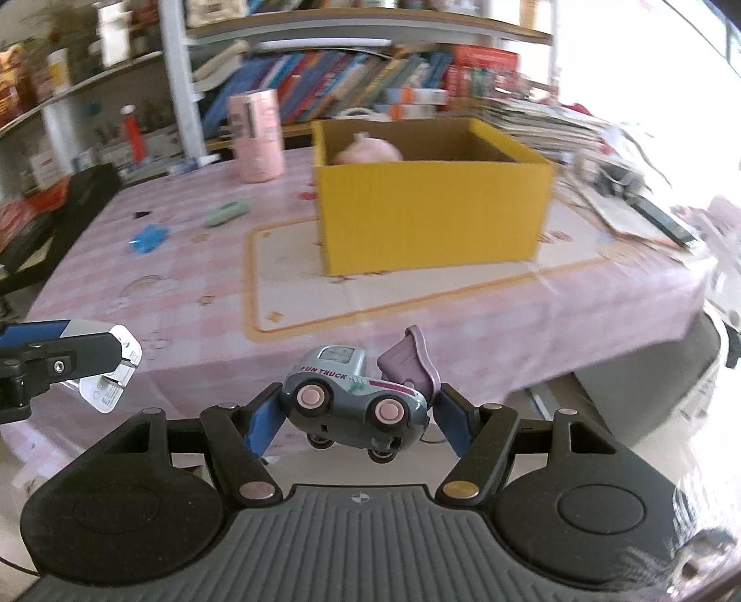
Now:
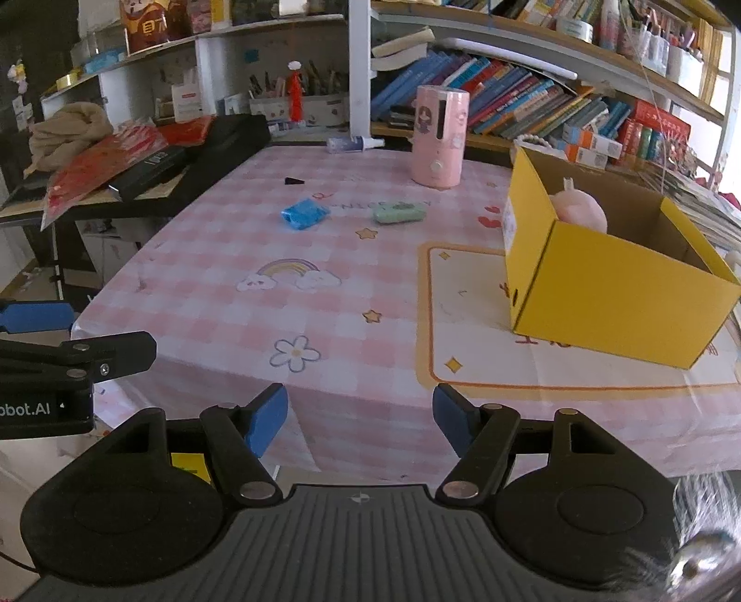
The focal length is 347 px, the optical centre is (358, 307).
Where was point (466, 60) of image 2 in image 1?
[278, 59]
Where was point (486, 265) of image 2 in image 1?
[304, 231]
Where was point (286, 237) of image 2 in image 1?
[139, 262]
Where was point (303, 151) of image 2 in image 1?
[149, 185]
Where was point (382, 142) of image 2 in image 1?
[217, 156]
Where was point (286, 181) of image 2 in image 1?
[136, 216]
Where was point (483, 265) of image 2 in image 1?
[302, 232]
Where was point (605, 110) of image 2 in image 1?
[423, 64]
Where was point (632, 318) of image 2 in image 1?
[436, 228]
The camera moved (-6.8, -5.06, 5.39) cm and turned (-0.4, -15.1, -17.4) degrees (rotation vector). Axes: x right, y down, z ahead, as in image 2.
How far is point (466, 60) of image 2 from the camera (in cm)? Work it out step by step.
In image 1: (278, 59)
Lens distortion: too large to triangulate
Depth by eye ≈ 58.5 cm
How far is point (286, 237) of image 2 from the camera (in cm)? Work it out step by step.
In image 1: (139, 262)
Lens distortion: too large to triangulate
Depth by eye ≈ 40.8 cm
